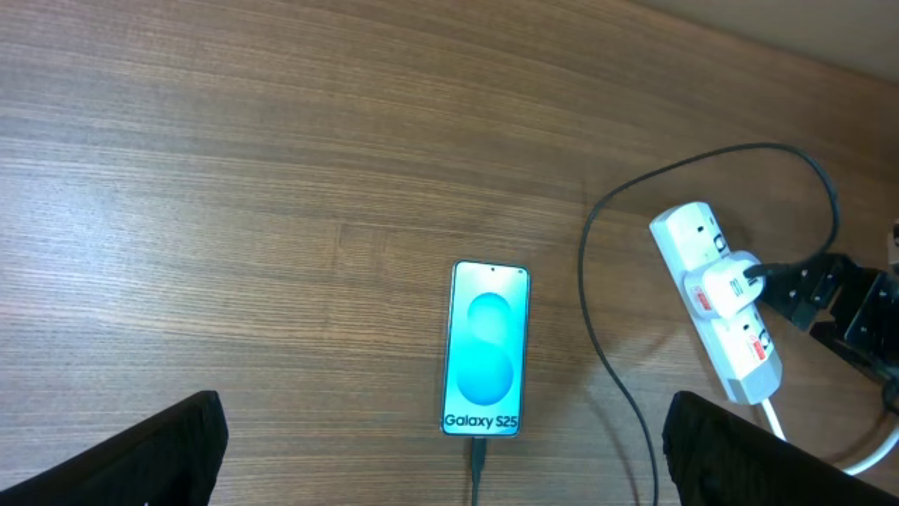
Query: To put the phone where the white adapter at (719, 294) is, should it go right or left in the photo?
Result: right
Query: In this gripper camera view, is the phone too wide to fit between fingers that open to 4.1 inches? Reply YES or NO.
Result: NO
